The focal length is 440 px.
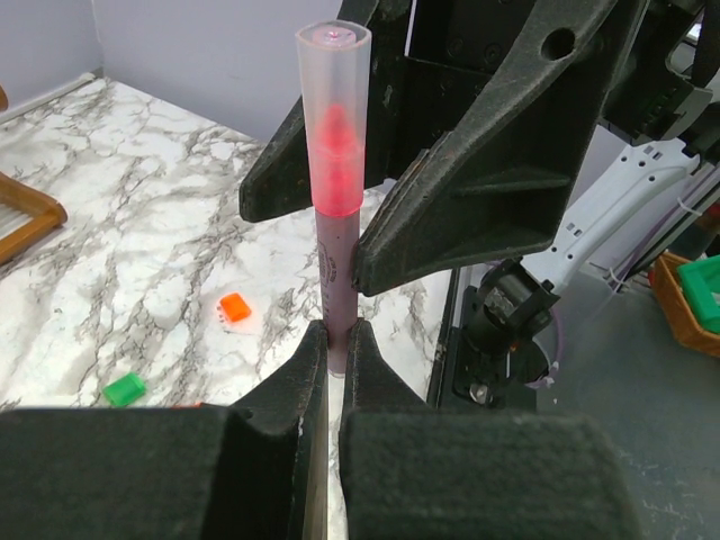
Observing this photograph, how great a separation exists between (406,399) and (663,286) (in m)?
0.88

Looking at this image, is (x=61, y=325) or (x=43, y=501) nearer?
(x=43, y=501)

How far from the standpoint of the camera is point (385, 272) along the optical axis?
0.12 m

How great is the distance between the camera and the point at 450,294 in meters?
0.67

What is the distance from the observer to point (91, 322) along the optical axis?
18.67 inches

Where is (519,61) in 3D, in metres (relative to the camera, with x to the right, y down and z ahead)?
(0.042, -0.057, 0.117)

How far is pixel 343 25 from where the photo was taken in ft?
0.27

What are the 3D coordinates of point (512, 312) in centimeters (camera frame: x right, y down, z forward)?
(17.3, 4.3, 51.2)

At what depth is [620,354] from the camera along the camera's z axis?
688mm

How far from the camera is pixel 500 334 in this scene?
559 mm

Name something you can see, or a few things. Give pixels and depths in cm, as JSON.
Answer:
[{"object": "thin pink pen", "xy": [335, 253], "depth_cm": 11.6}, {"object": "orange cap", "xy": [234, 308], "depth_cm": 53.1}, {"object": "pale pink cap", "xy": [334, 113], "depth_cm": 8.6}, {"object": "green cap", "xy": [124, 390], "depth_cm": 42.4}]

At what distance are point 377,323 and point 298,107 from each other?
0.46 m

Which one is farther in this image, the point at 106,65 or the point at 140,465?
the point at 106,65

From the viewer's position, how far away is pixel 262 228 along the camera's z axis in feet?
2.13

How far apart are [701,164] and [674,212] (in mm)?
330

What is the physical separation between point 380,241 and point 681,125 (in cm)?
23.0

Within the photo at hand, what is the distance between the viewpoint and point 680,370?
702 mm

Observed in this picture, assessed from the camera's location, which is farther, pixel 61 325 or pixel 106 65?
pixel 106 65
